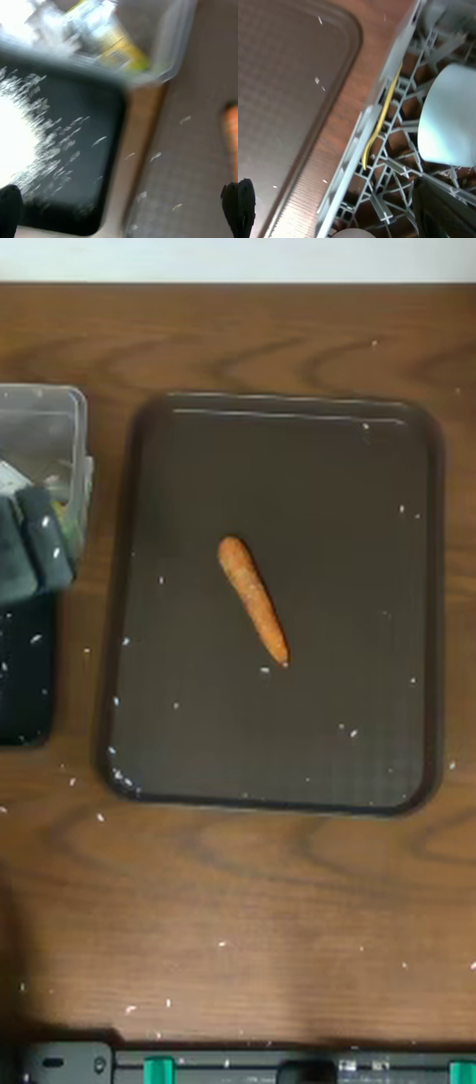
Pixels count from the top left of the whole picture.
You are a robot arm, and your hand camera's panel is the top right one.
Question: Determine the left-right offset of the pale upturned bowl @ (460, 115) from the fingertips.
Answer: 12.3 cm right.

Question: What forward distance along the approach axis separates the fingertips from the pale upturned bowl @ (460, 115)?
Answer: 11.3 cm in the pointing direction.

